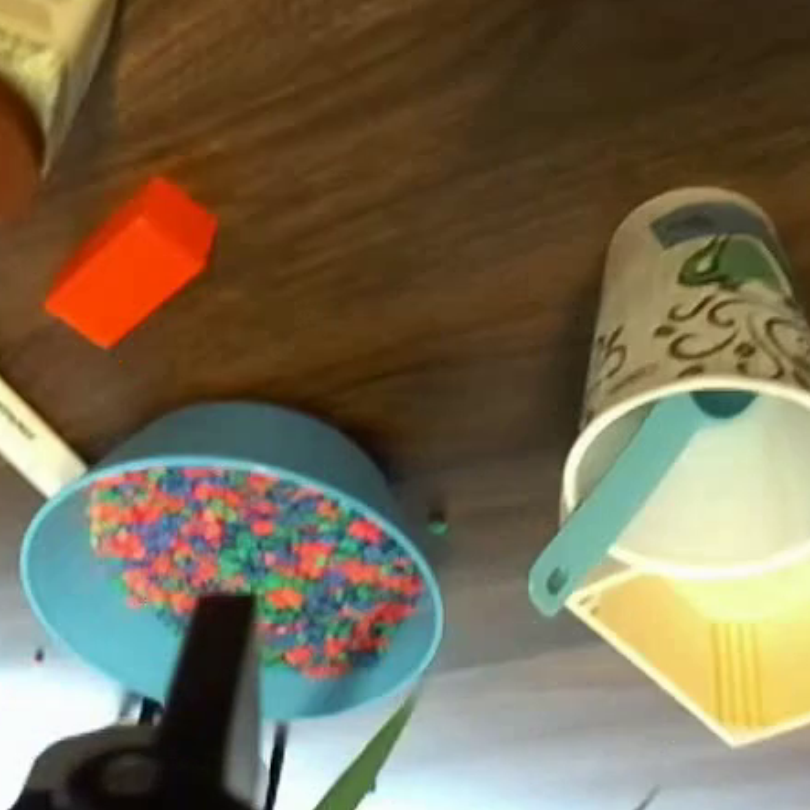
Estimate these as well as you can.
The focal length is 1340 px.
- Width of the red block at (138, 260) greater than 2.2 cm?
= yes
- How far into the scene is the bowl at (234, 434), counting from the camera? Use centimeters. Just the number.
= 51.7
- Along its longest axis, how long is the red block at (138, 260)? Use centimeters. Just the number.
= 6.5
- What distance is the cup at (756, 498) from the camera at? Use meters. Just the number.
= 0.439
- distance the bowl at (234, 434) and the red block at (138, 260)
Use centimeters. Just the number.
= 8.0
